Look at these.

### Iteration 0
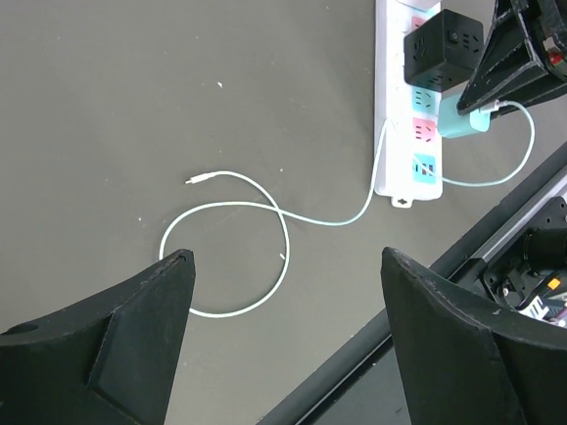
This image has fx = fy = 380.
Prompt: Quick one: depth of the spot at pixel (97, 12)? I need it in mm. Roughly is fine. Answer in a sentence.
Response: Its depth is about 348 mm.

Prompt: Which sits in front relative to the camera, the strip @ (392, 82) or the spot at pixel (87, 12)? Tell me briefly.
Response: The spot at pixel (87, 12), by the look of it.

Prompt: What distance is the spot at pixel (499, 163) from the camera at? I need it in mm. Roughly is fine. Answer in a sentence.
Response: It's 521 mm away.

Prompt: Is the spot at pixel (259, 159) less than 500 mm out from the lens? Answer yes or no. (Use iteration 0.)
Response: yes


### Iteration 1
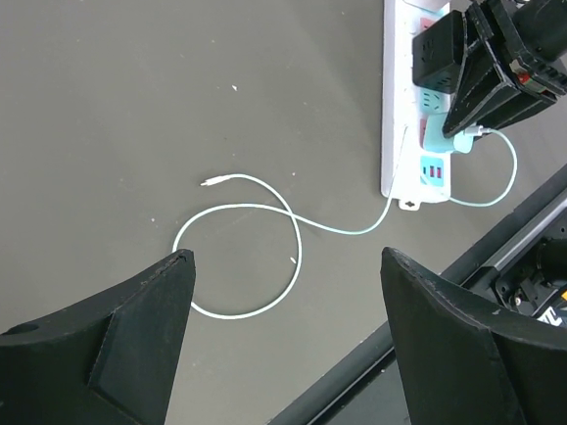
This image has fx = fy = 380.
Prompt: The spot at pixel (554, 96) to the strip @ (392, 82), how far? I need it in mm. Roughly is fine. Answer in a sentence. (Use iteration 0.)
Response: That's roughly 155 mm.


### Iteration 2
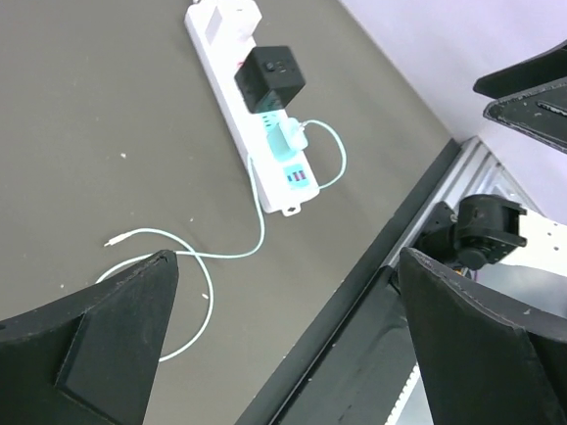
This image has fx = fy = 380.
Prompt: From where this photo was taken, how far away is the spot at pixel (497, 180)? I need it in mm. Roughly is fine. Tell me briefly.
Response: Depth: 751 mm.

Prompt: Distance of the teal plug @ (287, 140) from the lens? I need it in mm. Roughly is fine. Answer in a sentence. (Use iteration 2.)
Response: The depth is 479 mm.

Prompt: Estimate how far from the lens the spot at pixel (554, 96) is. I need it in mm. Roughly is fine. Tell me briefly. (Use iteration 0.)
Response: Depth: 346 mm.

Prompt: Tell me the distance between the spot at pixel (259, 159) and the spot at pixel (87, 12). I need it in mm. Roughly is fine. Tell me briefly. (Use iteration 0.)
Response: Close to 208 mm.

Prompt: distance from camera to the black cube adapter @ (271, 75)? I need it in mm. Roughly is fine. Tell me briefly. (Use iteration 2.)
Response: Depth: 459 mm.

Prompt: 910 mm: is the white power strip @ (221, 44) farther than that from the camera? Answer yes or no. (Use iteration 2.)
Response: no

